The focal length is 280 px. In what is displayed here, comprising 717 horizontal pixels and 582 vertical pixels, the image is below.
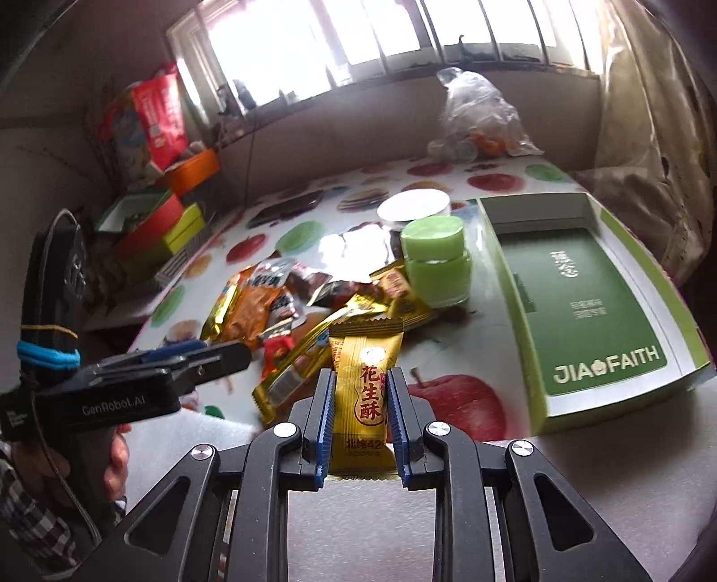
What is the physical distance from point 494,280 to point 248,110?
77.6 cm

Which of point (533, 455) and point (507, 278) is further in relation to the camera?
point (507, 278)

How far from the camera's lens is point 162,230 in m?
0.479

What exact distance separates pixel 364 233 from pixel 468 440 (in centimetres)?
31.6

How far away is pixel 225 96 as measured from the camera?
581 millimetres

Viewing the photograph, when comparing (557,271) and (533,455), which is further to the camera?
(557,271)

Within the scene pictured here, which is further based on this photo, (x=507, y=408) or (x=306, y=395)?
(x=306, y=395)

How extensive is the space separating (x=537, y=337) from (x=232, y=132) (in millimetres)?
867

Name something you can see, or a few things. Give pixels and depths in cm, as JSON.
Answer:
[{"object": "yellow peanut-crisp packet", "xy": [364, 394], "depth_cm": 11.3}, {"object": "table", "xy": [456, 323], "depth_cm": 20.8}, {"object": "knotted plastic bag", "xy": [479, 120], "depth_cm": 39.6}, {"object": "green jar", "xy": [437, 264], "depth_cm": 19.3}]

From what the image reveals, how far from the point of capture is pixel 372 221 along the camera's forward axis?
37.7 cm

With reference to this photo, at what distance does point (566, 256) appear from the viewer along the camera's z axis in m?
0.210

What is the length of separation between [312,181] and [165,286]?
0.444m

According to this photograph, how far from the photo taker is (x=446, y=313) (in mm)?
217

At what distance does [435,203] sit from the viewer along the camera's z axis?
0.775 feet

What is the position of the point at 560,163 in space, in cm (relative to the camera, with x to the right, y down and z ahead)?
(52.6, -36.7, 49.7)

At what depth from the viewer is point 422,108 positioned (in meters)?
0.515

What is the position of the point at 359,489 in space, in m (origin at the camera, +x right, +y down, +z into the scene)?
(0.001, 0.107, 0.134)

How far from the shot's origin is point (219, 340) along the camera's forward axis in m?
0.274
